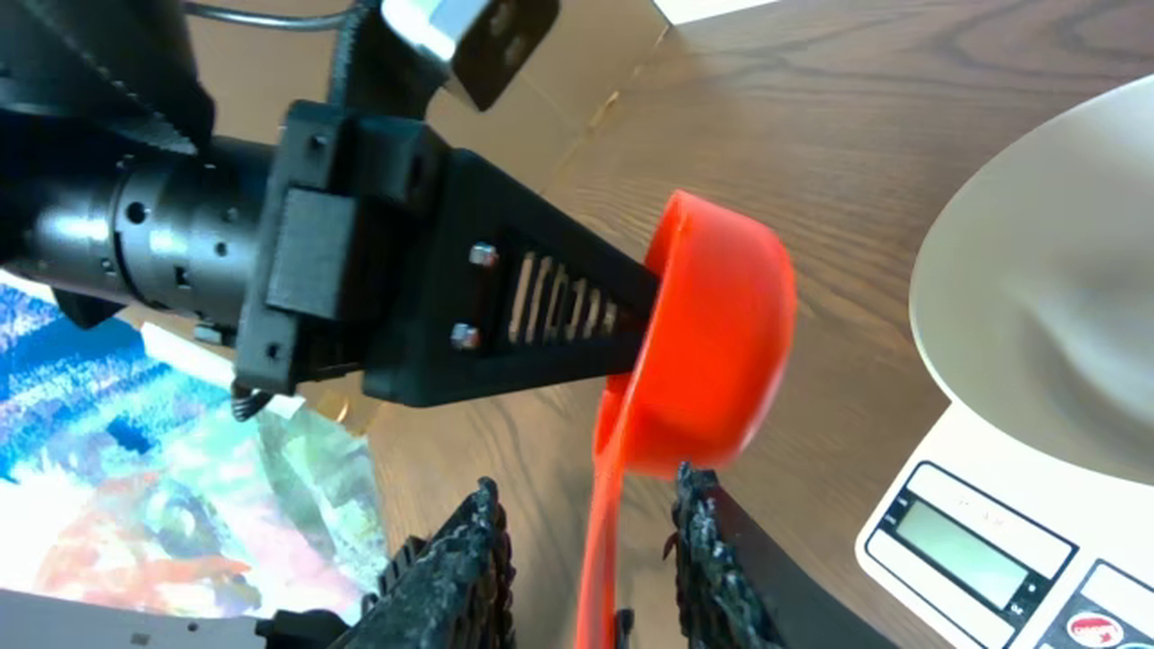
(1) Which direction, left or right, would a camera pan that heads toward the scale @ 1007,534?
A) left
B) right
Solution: B
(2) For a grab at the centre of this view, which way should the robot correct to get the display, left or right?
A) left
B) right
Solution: B
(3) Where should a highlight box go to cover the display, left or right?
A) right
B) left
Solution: A
